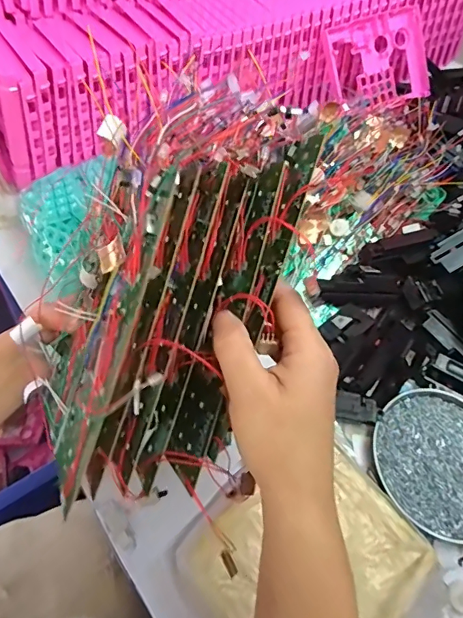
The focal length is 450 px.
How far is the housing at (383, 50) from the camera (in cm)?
66.5
